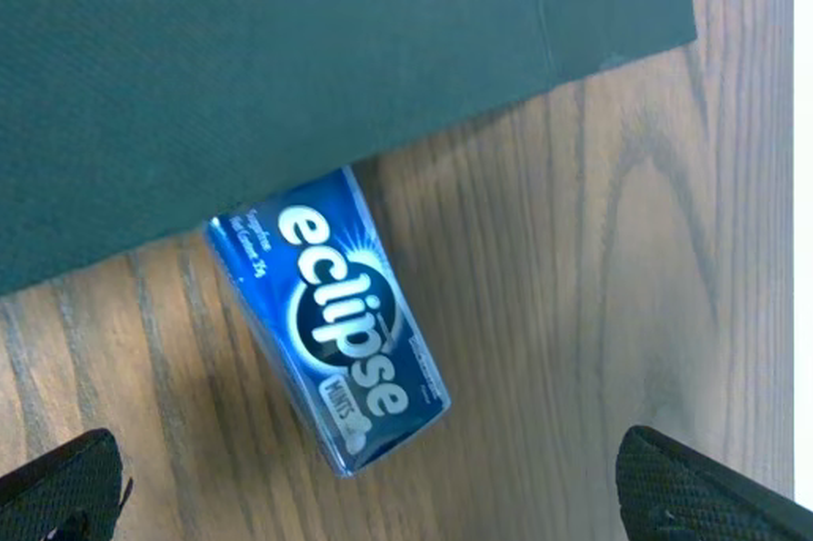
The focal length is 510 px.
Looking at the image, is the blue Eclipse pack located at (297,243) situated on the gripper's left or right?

left

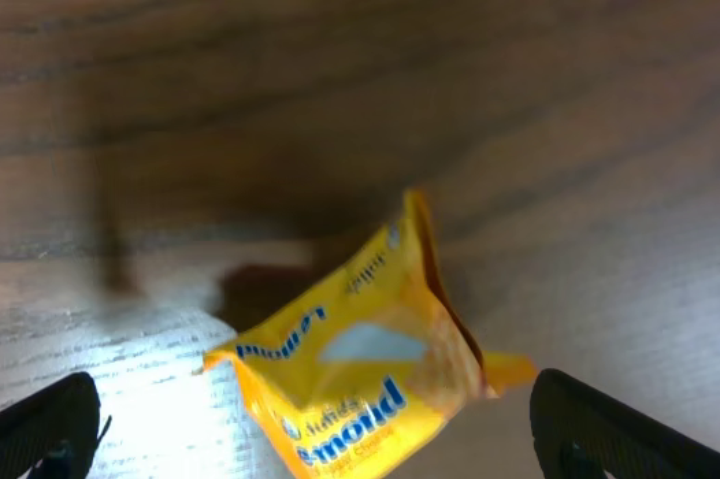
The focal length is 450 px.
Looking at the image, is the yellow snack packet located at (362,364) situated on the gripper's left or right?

right

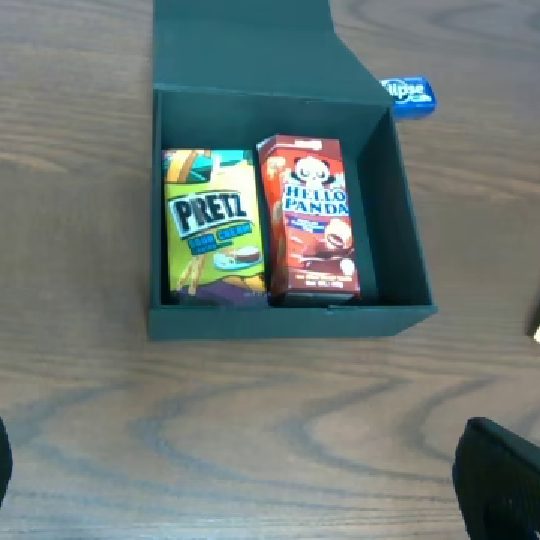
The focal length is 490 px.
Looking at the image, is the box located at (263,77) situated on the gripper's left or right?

right

